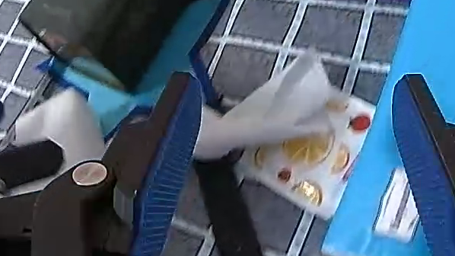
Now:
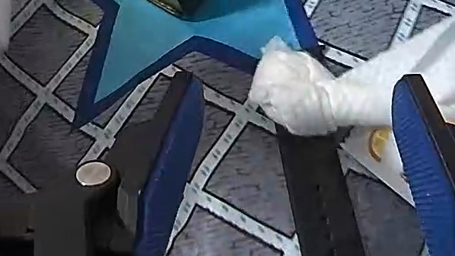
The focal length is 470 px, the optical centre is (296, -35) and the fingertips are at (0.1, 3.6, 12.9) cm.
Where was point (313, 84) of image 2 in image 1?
[209, 125]
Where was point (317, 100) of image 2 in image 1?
[212, 135]
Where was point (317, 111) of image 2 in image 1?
[213, 143]
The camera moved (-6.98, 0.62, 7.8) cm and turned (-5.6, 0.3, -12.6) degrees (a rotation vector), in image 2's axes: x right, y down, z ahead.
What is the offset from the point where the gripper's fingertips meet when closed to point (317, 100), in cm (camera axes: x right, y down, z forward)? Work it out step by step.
Match in image 1: (212, 135)
Lens distortion: too large to triangulate
Depth by eye ≈ 15.8 cm
Right of the camera ≈ 0.7 cm
Down from the camera ≈ 4.7 cm
From the fingertips = (right, down, depth) - fingertips = (0.7, 4.7, 15.8) - (0.1, 3.6, 12.9) = (0.6, 1.1, 2.9) cm
Between the fingers? no
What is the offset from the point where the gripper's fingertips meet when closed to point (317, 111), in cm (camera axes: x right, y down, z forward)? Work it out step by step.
Match in image 1: (213, 143)
Lens distortion: too large to triangulate
Depth by eye ≈ 15.7 cm
Right of the camera ≈ 0.7 cm
Down from the camera ≈ 5.1 cm
From the fingertips = (right, down, depth) - fingertips = (0.7, 5.1, 15.7) - (0.1, 3.6, 12.9) = (0.6, 1.5, 2.8) cm
Between the fingers? no
